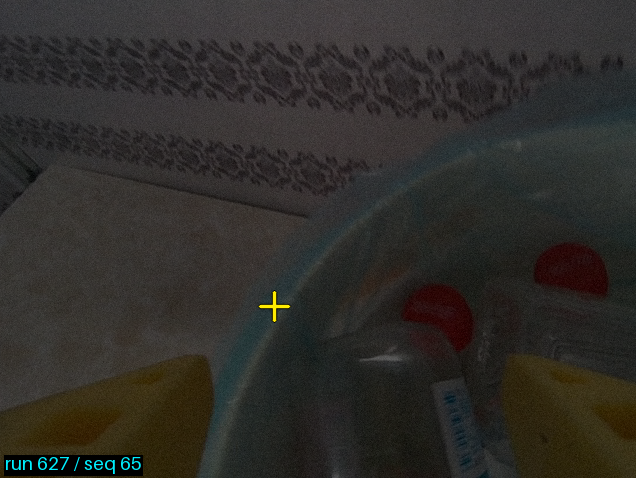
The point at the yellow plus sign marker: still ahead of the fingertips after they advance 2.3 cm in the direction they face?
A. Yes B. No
A
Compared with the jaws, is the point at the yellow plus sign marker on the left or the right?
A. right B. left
B
